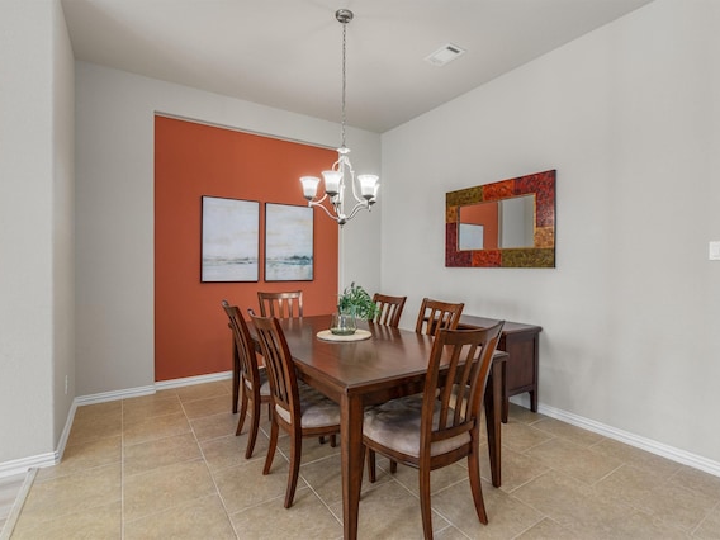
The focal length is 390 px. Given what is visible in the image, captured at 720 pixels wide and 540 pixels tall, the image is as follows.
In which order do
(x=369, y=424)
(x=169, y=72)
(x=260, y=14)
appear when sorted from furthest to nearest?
1. (x=169, y=72)
2. (x=260, y=14)
3. (x=369, y=424)

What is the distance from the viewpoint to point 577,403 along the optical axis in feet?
9.69

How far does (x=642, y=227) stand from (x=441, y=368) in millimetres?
1832

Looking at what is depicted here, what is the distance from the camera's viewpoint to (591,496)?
6.67 ft

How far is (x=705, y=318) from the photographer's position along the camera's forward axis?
90.0 inches

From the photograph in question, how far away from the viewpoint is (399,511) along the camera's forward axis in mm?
1912

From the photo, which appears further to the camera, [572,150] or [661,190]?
[572,150]

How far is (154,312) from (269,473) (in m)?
2.17

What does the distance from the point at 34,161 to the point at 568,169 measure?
3.57m

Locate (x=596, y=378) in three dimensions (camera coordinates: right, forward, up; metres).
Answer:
(1.73, 2.84, -0.79)

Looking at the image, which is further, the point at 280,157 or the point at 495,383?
the point at 280,157

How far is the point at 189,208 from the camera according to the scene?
3.92 m

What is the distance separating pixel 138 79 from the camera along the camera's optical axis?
11.9ft

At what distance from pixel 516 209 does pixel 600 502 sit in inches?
87.0

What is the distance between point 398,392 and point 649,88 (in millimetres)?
2568

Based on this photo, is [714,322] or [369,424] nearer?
[369,424]

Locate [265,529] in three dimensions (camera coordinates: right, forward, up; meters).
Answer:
(-0.43, 1.81, -1.18)

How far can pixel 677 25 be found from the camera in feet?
7.89

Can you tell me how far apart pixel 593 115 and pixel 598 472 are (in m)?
2.40

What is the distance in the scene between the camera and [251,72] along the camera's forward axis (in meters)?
3.54

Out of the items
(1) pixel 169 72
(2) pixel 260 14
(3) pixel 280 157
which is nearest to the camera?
(2) pixel 260 14

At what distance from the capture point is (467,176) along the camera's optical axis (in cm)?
389

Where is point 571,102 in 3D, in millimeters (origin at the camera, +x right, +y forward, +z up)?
(1624, 2994, 1290)
